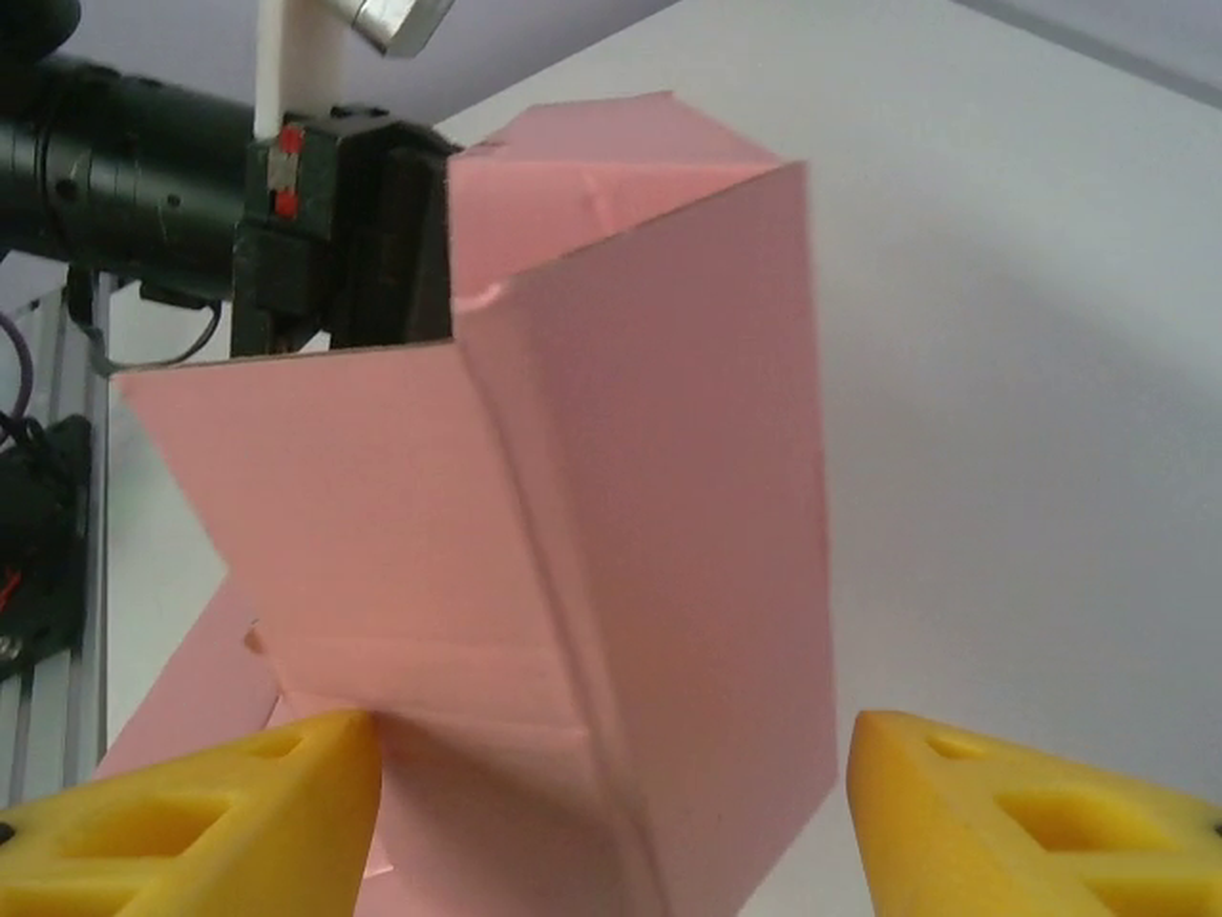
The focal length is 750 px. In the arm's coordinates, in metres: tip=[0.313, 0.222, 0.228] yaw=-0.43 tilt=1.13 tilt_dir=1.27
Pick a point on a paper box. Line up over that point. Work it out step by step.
Paper box: at (401, 533)
Where the gripper would land: (621, 741)
Error right in the image ≈ -0.013 m
Error up in the image ≈ 0.012 m
Image right, in the arm's axes = (cos(yaw), sin(yaw)) = (cos(-0.43), sin(-0.43)) = (0.909, -0.417)
Image up, in the arm's axes = (-sin(yaw), cos(yaw)) = (0.417, 0.909)
Move = error right × image right + error up × image up = -0.013 × (0.909, -0.417) + 0.012 × (0.417, 0.909) = (-0.007, 0.016) m
Goal = tip + move = (0.313, 0.222) + (-0.007, 0.016) = (0.306, 0.238) m
Length of the move = √((-0.007)² + 0.016²) = 0.017 m
Lined up before the move (within 0.02 m)? 0.017 < 0.02, so yes
